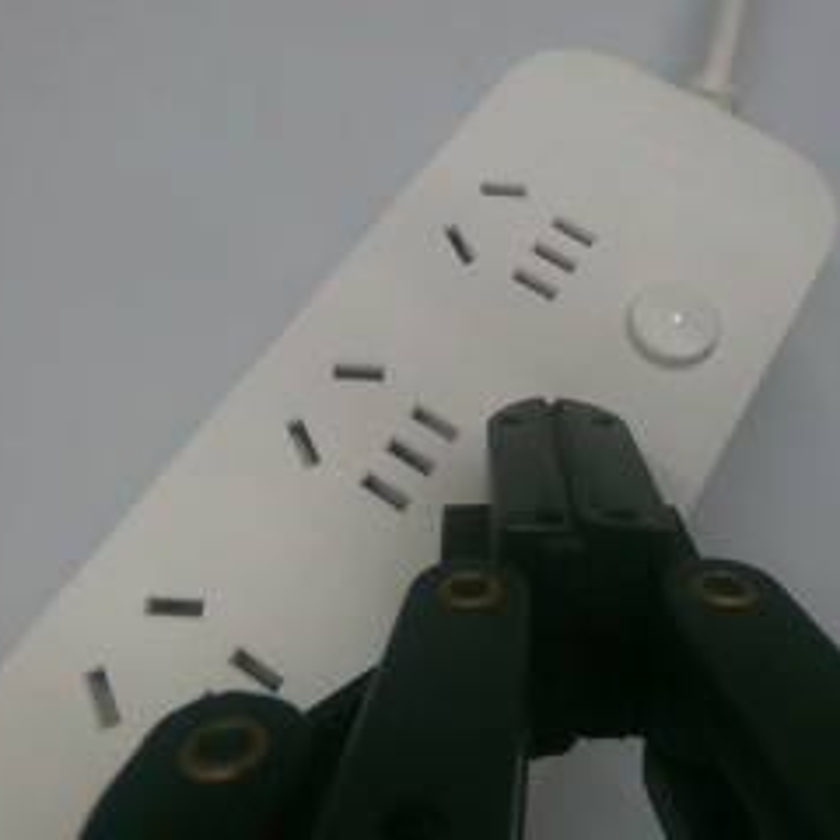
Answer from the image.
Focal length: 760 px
Q: If you extend the line from the round white button at (673, 327) through the strip beyond the strip, does it keep heading right or left horizontally? Answer in JSON.
A: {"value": "left"}
Q: Which should a helper touch first if told to work through the objects from right to left in this photo, the round white button at (673, 327) or the strip? Answer in JSON.
A: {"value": "the round white button"}
Q: If the photo were flipped upside down, which of the round white button at (673, 327) or the strip would end up nearer the top edge? Answer in JSON.
A: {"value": "the strip"}
